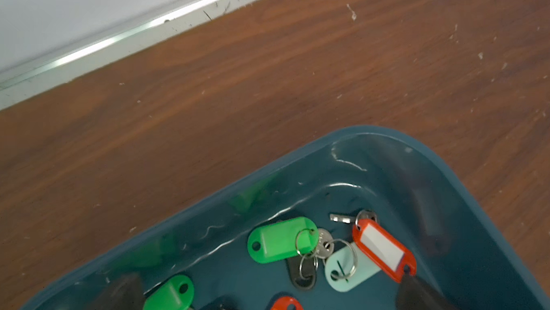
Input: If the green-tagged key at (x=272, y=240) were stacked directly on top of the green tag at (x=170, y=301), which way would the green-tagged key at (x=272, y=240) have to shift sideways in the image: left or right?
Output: left
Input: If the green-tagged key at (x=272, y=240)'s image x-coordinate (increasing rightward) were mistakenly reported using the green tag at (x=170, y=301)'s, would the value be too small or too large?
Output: too small
